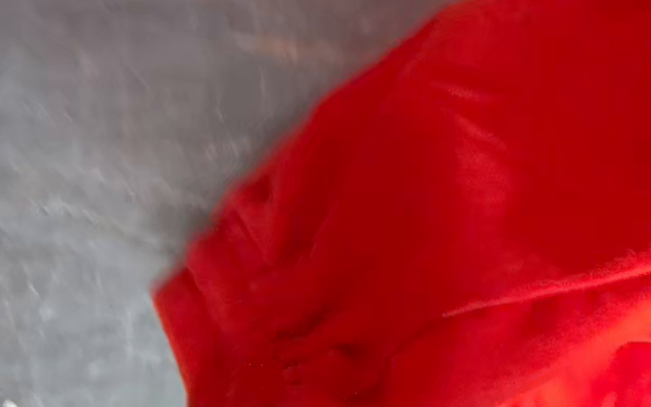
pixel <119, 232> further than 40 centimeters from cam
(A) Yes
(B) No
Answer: B
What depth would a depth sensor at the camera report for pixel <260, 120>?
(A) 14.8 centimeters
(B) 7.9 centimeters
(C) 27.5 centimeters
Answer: C
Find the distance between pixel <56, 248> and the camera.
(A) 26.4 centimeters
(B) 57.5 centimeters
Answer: A
